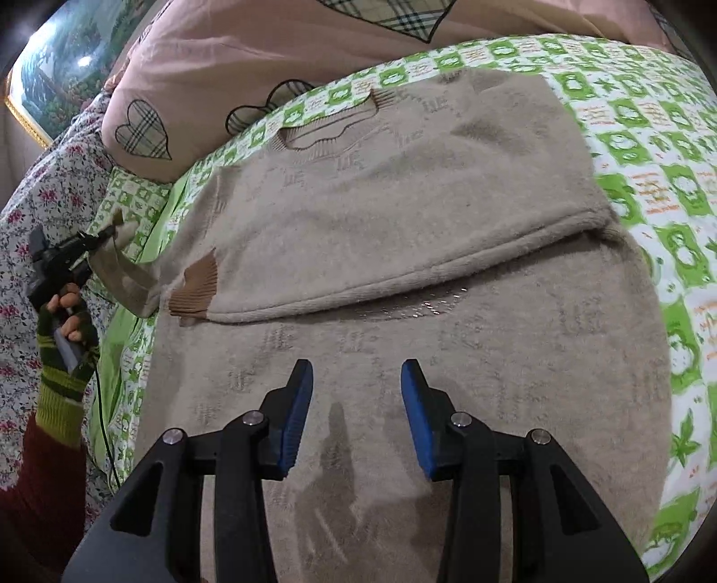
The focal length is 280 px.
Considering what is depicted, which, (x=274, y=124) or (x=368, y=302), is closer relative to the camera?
(x=368, y=302)

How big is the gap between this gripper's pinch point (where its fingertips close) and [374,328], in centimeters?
4.2

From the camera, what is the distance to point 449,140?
0.19m

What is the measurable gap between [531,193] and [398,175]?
0.10 meters

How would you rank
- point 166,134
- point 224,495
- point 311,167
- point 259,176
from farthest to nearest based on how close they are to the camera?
point 166,134 > point 259,176 > point 311,167 > point 224,495

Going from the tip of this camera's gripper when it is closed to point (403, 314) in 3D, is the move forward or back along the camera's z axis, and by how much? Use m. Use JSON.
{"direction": "forward", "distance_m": 0.029}

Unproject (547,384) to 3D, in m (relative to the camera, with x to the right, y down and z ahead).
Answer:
(0.087, 0.039, 0.100)

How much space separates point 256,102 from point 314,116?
16.0cm

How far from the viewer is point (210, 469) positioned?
0.212 feet

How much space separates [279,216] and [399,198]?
0.13 m

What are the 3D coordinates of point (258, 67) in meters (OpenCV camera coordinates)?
(-0.157, -0.373, 0.314)

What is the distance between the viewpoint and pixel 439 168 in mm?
186

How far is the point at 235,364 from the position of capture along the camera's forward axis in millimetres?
211

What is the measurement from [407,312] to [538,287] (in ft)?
0.25

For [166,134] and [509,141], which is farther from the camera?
[166,134]

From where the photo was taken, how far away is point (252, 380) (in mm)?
197

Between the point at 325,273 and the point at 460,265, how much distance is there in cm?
9.5

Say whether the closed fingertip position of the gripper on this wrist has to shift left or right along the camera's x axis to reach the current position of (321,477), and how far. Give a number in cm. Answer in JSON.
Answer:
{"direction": "left", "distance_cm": 2.1}

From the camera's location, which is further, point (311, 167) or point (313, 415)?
point (311, 167)

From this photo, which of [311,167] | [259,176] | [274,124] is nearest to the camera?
[311,167]

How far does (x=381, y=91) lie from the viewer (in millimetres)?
251

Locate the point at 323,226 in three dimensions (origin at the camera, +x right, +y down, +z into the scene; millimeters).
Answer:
(-26, -58, 219)

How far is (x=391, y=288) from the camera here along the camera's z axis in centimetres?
16.2

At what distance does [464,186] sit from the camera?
0.552 feet

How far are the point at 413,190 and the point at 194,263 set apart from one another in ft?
0.90

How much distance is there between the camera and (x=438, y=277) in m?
0.15

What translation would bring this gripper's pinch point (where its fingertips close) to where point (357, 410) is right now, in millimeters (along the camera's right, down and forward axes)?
(0, 27, 18)
